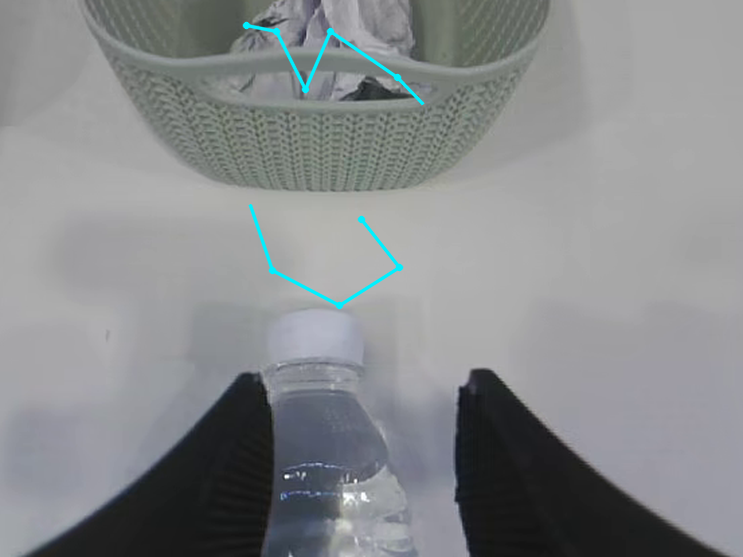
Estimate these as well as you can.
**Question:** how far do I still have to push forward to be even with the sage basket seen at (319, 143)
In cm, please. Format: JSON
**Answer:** {"result_cm": 12.0}

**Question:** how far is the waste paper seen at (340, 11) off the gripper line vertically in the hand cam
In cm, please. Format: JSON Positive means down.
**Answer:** {"down_cm": -5.3}

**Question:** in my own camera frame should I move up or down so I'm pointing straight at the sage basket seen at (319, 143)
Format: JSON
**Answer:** {"result": "up"}

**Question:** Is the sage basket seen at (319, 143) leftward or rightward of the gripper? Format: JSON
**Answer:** {"result": "left"}

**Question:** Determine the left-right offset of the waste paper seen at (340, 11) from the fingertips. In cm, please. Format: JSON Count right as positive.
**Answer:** {"right_cm": -0.5}

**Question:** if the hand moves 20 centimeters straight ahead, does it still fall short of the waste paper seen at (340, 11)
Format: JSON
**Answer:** {"result": false}

